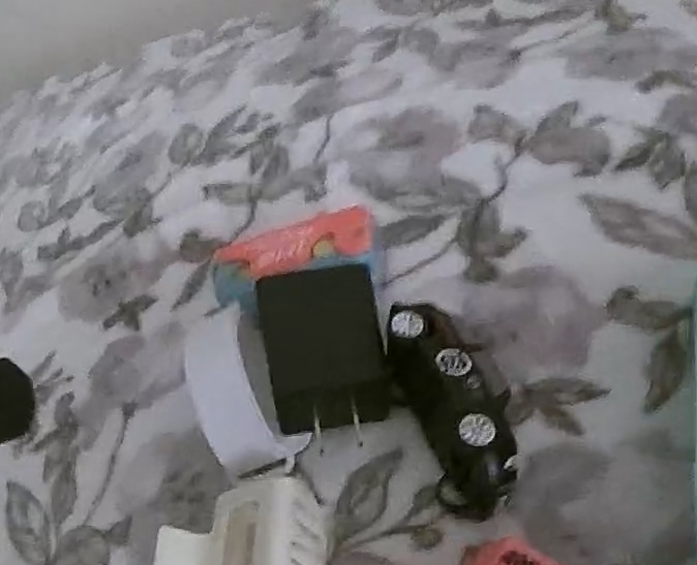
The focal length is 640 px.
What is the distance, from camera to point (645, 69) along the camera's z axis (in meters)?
0.289

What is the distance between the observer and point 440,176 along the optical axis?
0.934 feet

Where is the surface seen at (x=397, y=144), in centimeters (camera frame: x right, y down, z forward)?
(2.2, -6.9, 31.2)

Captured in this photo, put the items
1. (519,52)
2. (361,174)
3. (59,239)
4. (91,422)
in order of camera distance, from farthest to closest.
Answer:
1. (59,239)
2. (519,52)
3. (361,174)
4. (91,422)

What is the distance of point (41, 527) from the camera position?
0.817 feet

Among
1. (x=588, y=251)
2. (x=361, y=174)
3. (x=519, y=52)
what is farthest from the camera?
(x=519, y=52)

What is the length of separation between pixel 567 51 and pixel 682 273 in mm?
170

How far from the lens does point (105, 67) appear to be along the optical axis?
60.4cm

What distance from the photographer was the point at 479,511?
17.1cm

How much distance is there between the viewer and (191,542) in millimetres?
188

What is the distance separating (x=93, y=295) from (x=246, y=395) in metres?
0.178

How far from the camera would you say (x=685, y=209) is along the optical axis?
0.221 meters

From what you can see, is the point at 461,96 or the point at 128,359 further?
the point at 461,96

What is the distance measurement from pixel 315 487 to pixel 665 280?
144 millimetres

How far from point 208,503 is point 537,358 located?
0.130m

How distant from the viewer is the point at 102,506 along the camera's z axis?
0.793ft

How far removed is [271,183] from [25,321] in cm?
16.4

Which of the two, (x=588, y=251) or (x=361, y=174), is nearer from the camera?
(x=588, y=251)

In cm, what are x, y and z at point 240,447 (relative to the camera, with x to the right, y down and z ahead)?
(-3.5, 5.1, 19.4)

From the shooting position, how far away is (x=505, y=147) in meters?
0.283

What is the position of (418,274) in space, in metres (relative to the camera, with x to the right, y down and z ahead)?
(0.027, -0.003, 0.252)

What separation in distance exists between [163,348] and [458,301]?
0.137m
